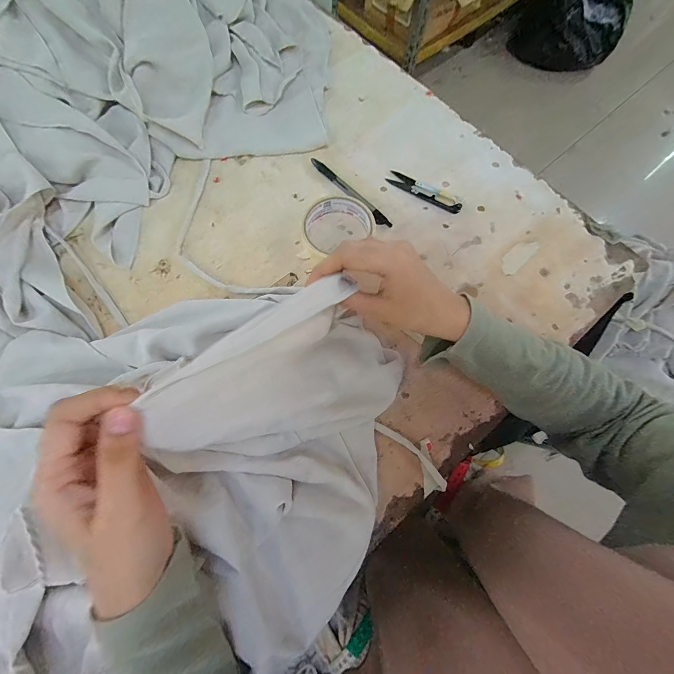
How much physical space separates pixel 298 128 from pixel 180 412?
0.426 m

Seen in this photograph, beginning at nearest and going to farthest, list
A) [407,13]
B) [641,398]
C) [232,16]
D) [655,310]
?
1. [641,398]
2. [232,16]
3. [655,310]
4. [407,13]

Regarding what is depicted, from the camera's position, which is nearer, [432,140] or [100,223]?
[100,223]

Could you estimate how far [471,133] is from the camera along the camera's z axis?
444 mm

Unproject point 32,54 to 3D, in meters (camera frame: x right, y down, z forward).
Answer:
(-0.357, -0.331, 0.371)

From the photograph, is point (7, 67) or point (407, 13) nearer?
point (7, 67)

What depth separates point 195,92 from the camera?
0.422 metres

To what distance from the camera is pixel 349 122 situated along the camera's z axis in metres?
0.445

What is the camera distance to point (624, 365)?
0.599 metres

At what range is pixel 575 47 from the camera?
1436mm

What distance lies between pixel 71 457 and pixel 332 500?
0.209 meters

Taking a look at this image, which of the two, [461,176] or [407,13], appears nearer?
[461,176]

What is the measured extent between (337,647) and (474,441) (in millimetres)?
314

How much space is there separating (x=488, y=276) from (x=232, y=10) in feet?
1.665

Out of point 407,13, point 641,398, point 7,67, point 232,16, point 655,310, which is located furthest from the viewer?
point 407,13

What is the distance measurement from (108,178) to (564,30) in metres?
2.046

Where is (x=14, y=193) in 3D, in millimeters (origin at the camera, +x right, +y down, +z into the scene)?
(-385, -171, 378)

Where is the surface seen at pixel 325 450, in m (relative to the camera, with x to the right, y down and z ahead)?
(-0.012, 0.113, 0.316)

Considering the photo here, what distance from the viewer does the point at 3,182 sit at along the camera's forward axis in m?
0.372

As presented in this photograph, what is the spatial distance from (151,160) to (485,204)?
1.417ft

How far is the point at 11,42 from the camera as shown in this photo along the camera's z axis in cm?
36.9

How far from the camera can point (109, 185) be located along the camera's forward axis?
391mm

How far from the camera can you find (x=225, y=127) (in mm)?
424
